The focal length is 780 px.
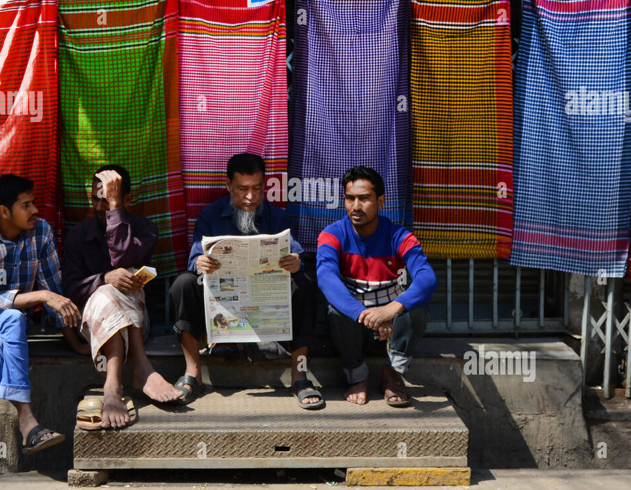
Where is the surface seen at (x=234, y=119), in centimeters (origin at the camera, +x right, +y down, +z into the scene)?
(-51, -79, 488)

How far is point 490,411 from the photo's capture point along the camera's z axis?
16.0 feet

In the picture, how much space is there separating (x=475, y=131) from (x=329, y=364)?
1.72 meters

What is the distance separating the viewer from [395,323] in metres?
4.40

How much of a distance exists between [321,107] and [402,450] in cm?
214

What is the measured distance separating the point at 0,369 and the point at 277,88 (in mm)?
2313

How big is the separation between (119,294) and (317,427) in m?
1.33

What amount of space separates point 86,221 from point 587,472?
3283 mm

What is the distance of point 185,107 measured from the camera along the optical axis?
4.86 meters

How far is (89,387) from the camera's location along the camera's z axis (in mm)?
4584

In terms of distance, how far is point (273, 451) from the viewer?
4.13 m

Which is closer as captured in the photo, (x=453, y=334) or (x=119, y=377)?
(x=119, y=377)

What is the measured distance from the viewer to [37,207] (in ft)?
15.5

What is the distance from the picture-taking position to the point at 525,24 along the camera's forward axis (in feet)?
16.0

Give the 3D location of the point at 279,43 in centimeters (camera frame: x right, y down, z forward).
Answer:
(-23, -127, 484)

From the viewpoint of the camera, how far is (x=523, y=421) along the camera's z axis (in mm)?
4884

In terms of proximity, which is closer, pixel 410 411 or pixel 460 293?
pixel 410 411

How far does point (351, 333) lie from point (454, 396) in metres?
0.87

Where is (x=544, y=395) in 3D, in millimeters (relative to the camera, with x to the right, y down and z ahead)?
(1412, 924, 4862)

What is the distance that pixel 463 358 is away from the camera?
4.77m

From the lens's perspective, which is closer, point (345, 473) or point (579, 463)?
point (345, 473)
